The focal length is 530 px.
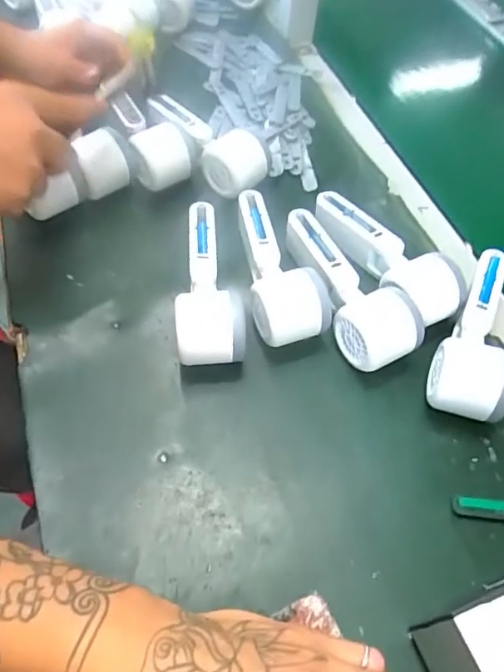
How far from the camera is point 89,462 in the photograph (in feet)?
1.31

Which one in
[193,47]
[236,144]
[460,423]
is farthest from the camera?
[193,47]

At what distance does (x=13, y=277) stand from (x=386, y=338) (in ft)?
1.10

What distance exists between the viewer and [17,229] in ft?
1.69

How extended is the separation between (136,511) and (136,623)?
0.11m

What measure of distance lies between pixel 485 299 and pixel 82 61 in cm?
45.7

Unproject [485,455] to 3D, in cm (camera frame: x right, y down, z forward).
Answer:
(18.5, 9.5, 41.8)

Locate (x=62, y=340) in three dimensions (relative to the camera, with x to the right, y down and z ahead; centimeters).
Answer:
(-15.9, 0.4, 44.4)

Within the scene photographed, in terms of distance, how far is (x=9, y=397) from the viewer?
0.56 m

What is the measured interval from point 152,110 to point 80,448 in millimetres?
383

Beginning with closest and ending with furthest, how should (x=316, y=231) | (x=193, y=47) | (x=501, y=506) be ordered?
1. (x=501, y=506)
2. (x=316, y=231)
3. (x=193, y=47)

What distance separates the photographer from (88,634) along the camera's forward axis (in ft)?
0.86

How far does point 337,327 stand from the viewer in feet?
1.45

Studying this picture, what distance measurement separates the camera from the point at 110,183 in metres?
0.55

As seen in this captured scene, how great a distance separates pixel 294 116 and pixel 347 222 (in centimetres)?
21.0

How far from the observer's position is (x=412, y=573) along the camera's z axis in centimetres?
36.3

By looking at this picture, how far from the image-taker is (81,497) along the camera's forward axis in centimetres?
38.4

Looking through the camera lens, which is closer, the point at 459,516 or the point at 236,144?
the point at 459,516

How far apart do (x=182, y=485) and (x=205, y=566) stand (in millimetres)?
60

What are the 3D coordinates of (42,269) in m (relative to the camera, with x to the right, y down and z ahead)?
(-0.195, -0.062, 0.491)

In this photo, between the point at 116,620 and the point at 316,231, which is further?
the point at 316,231

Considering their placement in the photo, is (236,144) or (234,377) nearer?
(234,377)

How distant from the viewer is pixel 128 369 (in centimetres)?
43.7
